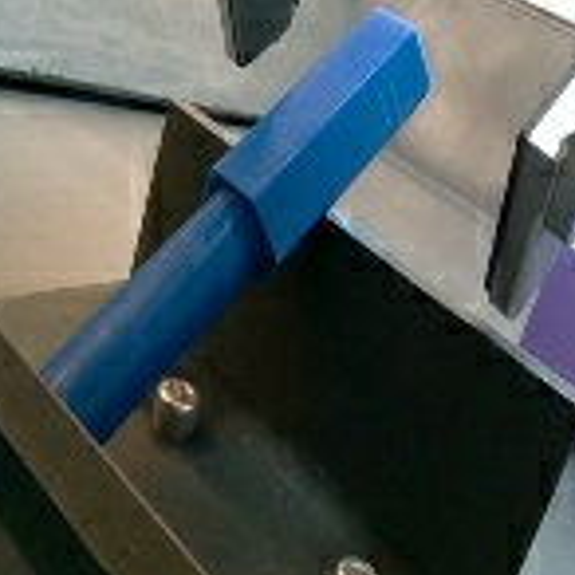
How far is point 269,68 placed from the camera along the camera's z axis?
0.464m

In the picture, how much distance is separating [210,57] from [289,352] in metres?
0.293

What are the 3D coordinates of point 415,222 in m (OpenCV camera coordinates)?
(0.089, -0.034, 0.419)

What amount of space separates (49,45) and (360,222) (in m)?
0.180

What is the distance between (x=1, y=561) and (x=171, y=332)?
4.0 cm

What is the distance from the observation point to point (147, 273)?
12.0 centimetres

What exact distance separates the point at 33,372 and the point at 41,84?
0.893 ft

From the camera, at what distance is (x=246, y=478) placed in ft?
0.443

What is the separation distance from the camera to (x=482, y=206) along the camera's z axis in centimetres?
53.4

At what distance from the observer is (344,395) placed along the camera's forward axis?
0.143 metres

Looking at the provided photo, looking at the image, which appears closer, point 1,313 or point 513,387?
point 513,387

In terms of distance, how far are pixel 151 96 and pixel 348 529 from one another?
0.271 metres

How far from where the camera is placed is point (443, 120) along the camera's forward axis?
1.832 ft

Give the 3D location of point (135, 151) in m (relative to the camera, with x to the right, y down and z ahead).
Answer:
(-0.072, -0.049, 0.299)

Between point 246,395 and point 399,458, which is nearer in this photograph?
point 399,458

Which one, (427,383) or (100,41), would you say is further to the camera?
(100,41)

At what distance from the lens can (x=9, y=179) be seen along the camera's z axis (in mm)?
222

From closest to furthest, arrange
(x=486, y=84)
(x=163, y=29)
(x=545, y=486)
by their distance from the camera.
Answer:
1. (x=545, y=486)
2. (x=163, y=29)
3. (x=486, y=84)

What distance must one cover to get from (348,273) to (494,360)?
36 millimetres

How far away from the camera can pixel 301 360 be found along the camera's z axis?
14.9cm

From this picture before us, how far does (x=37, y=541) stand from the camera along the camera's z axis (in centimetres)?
11.2

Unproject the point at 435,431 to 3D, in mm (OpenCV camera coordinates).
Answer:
(32, 23, 130)

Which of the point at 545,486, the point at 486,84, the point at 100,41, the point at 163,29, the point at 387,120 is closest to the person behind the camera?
the point at 545,486
